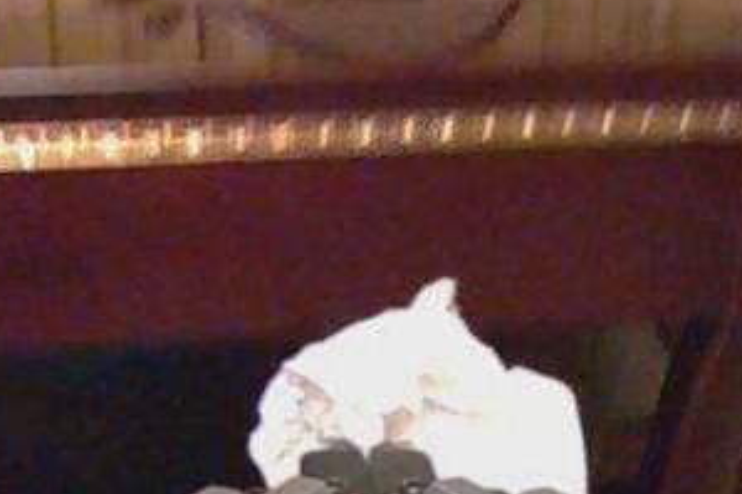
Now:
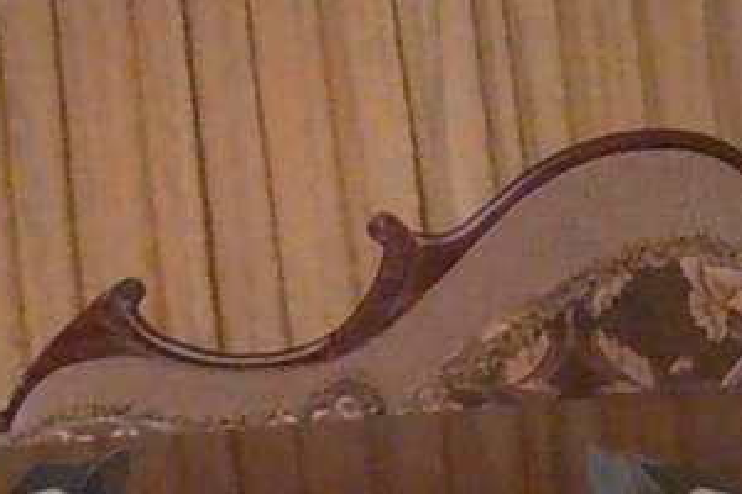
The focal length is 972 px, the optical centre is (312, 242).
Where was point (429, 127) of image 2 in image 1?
out of view
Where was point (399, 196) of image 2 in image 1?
out of view
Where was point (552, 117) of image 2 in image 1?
out of view
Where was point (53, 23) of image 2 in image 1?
out of view
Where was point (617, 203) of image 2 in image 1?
out of view
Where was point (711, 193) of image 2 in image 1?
out of view
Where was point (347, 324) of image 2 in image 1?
out of view
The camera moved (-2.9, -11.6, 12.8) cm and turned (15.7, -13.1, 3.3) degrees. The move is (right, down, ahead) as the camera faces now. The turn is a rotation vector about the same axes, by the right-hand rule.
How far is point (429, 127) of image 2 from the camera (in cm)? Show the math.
In image 1: out of view, so can't triangulate
Estimated depth ~ 250.0 cm
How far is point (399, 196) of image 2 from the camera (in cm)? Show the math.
In image 1: out of view, so can't triangulate
Estimated depth ~ 248.5 cm
